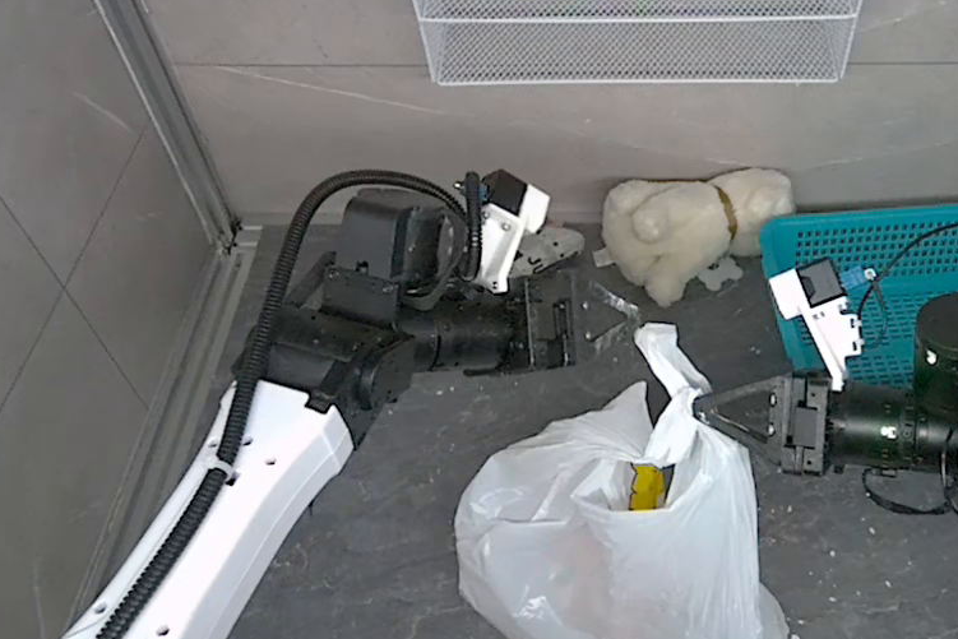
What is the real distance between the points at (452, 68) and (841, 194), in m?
0.54
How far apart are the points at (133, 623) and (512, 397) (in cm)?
64.3
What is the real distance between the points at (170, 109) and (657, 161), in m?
0.59
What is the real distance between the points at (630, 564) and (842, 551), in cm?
31.6
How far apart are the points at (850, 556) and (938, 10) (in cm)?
60.0
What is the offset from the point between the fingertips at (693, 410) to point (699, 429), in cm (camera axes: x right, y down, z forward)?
0.5, 1.5, 0.3
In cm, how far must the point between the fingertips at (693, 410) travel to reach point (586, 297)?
11.8
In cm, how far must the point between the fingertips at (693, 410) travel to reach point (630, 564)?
13.3
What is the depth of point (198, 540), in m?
0.46
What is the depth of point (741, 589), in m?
0.71
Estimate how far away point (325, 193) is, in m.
0.59
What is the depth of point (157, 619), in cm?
43.2
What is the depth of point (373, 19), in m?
1.03
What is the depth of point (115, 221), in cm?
102.3
